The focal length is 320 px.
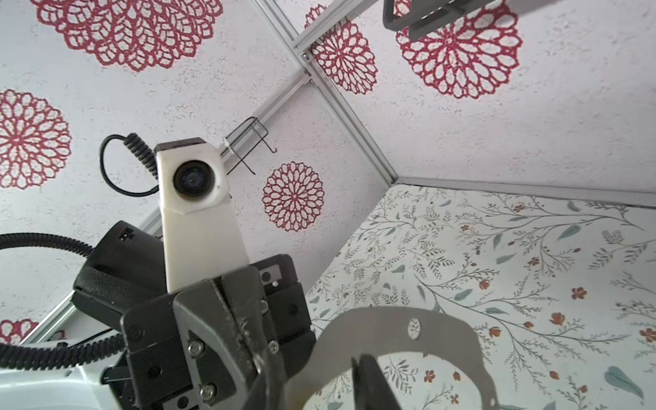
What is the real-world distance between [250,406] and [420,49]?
592 millimetres

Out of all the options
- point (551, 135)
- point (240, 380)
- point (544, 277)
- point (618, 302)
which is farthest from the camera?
point (551, 135)

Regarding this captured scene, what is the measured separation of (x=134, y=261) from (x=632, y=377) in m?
0.464

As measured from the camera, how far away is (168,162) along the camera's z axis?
0.555 feet

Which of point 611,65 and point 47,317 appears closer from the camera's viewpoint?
point 611,65

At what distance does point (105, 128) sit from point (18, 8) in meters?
0.235

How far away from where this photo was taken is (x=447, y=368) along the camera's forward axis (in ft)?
1.484

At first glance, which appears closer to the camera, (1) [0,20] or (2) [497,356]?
(2) [497,356]

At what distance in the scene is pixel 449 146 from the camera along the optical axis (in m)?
0.684

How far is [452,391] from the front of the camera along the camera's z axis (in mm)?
429

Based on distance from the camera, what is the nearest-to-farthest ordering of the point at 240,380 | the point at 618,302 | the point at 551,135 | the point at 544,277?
the point at 240,380 < the point at 618,302 < the point at 544,277 < the point at 551,135

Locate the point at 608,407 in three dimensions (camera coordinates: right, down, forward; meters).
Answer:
(0.270, 0.182, 0.326)

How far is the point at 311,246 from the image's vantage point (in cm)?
87.2

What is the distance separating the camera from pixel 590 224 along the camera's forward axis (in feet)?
1.493

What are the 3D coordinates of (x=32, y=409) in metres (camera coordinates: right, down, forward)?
(-0.250, 0.161, 0.276)

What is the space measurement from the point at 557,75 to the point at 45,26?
0.868 m

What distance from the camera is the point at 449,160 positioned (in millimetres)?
716

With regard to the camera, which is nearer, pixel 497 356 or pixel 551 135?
pixel 497 356

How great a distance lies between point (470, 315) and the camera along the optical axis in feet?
1.590

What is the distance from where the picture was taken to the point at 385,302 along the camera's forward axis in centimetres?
60.9

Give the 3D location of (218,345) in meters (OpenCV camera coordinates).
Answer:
(-0.046, 0.054, 0.137)

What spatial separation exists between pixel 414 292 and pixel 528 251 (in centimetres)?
18.9

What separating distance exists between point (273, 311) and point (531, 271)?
414 mm
